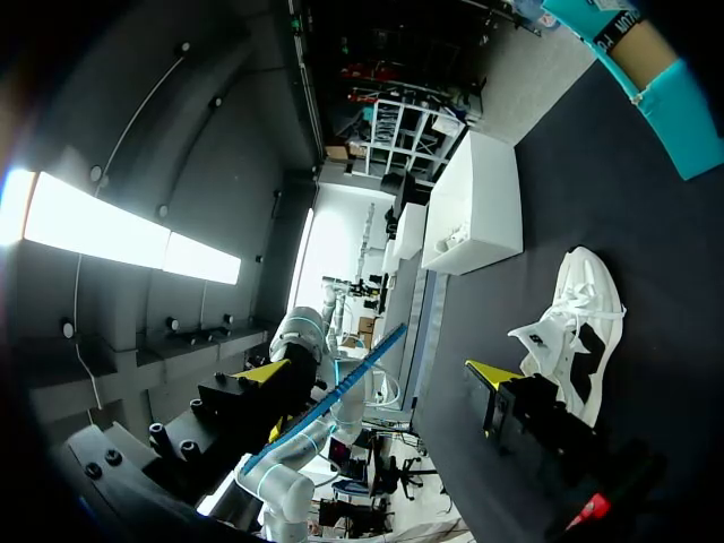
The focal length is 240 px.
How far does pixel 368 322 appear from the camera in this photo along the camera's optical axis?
4594 mm

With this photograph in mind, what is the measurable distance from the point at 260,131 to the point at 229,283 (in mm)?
2892

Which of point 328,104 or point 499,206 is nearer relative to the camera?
point 499,206

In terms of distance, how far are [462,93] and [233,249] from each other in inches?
169.73

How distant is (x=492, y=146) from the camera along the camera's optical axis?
1.591 ft

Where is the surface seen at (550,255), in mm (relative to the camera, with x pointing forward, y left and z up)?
(363, -323, 44)

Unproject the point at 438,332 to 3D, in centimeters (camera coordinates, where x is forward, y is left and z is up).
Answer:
(93.0, -24.0, -21.8)

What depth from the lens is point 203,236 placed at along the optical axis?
2608 millimetres

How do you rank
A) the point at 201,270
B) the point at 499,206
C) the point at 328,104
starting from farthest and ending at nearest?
the point at 328,104
the point at 201,270
the point at 499,206

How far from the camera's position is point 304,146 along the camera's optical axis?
4019 mm

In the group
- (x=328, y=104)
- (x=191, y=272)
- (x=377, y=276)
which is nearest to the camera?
(x=191, y=272)

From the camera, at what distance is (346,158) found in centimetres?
462.1

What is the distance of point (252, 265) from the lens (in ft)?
14.263

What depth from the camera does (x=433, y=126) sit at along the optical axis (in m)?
2.917

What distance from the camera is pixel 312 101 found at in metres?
3.159

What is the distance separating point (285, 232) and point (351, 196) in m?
1.665

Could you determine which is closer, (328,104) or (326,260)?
(328,104)

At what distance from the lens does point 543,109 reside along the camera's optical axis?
1164 mm

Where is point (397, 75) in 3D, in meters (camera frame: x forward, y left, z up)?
(2.362, -0.251, 2.779)

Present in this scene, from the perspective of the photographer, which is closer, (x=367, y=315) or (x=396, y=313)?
(x=396, y=313)

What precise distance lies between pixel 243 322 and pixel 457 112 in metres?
5.240

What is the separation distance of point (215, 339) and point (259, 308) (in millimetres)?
1935

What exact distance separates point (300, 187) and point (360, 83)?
307.7cm
